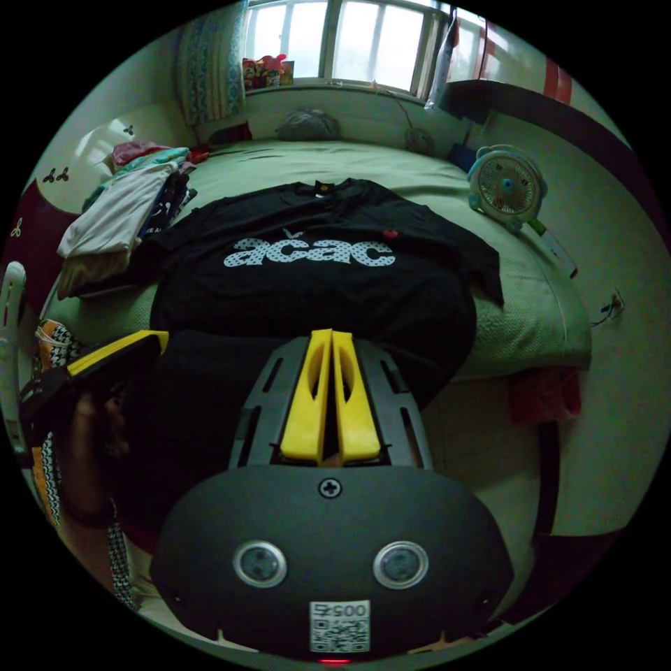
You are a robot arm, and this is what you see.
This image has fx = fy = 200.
Q: Between pixel (211, 238) and pixel (451, 363), what's the distance (cm)?
A: 59.5 centimetres
Q: i need the depth for pixel (284, 174)
In cm, please.
A: 56.0 centimetres
Q: Work out how far pixel (366, 166) is from the camera's viewpoint. In cm, please.
A: 68.2 centimetres
Q: What's the camera depth reading for pixel (509, 382) (cm)?
A: 86.6 centimetres
Q: Measure the straight-line distance from pixel (298, 312) to pixel (366, 166). In cm, please.
A: 85.4 centimetres
Q: Work out how far pixel (451, 363) is from the camera's viewpoint. In cm, please.
A: 33.4 centimetres
Q: Estimate depth: pixel (298, 312). In cm, please.
A: 31.4 centimetres
Q: What's the depth of pixel (374, 282) in this frame (cm)?
A: 33.4 centimetres
